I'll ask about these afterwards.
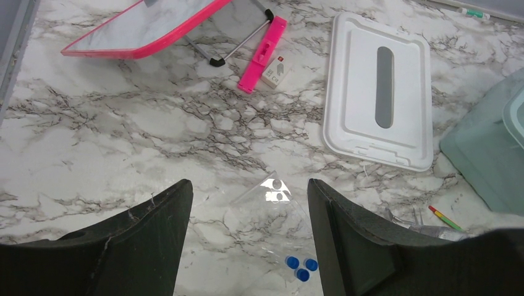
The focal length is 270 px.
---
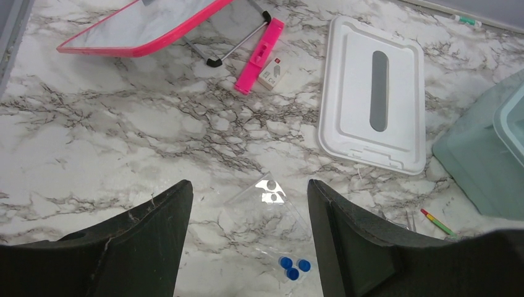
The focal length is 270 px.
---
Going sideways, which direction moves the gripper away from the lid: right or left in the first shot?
Left
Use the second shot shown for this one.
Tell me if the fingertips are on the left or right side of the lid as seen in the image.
Left
